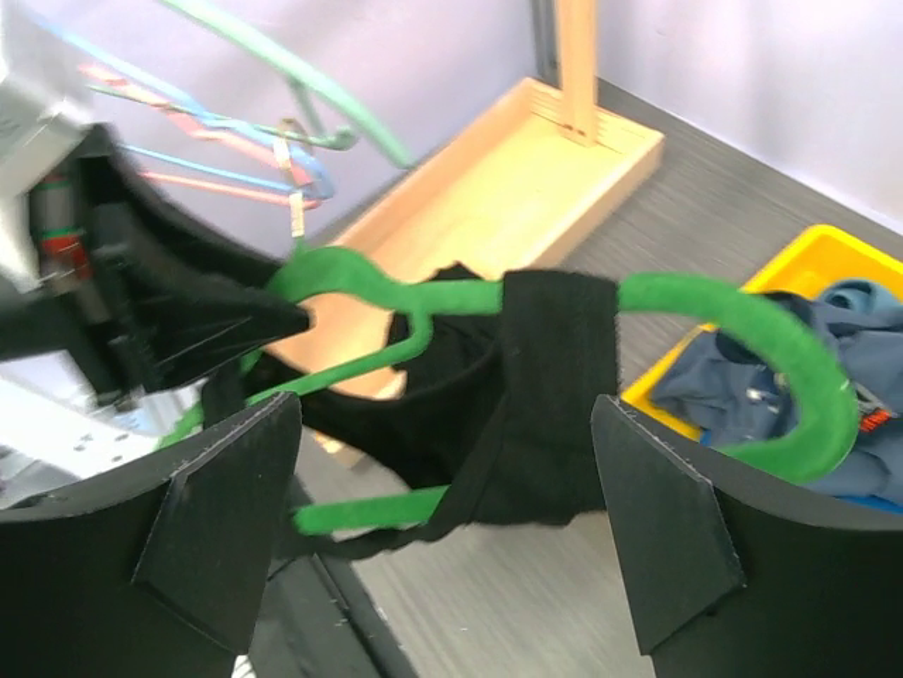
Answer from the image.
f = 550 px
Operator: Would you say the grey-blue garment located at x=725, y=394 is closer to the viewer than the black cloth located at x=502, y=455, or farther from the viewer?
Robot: Farther.
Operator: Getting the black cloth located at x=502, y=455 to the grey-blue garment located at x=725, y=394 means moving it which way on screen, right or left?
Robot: Right.
